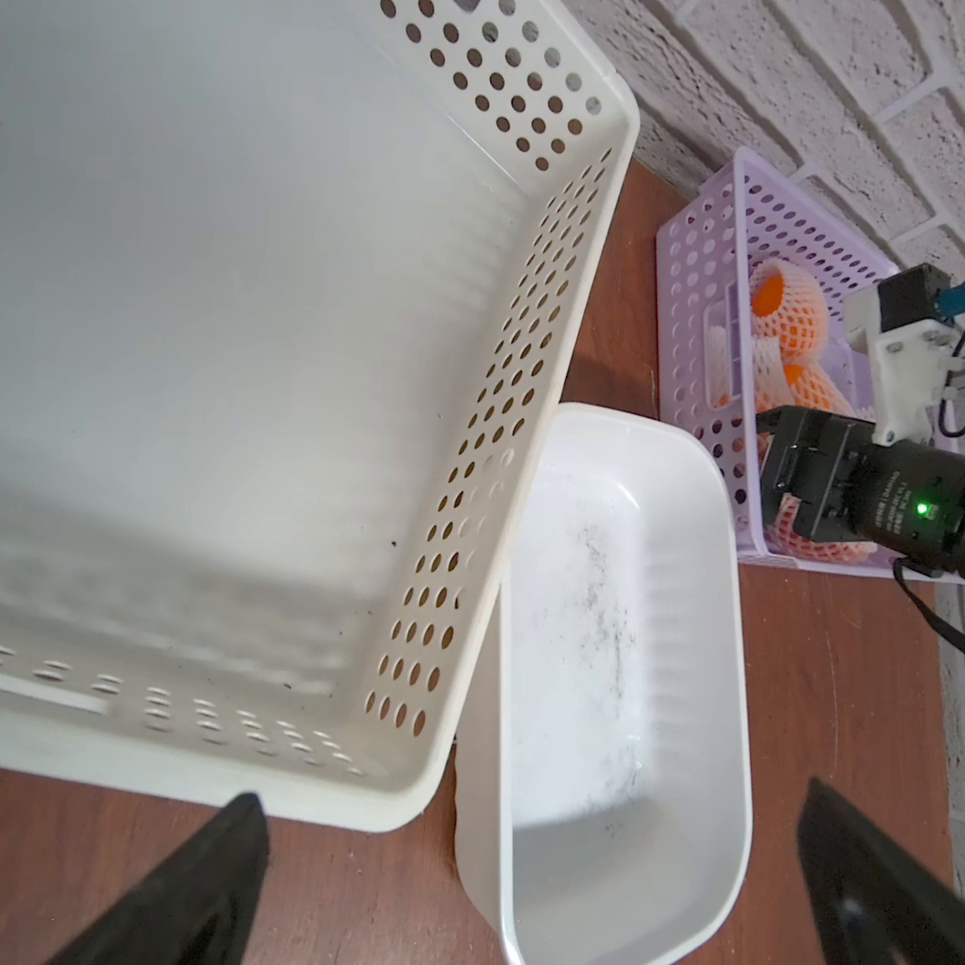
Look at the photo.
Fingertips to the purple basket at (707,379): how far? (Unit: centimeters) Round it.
Roughly 31 cm.
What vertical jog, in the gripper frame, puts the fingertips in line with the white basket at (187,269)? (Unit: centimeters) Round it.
6 cm up.
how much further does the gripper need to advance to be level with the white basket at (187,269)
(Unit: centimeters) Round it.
Roughly 19 cm.
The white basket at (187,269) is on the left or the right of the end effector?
Left.
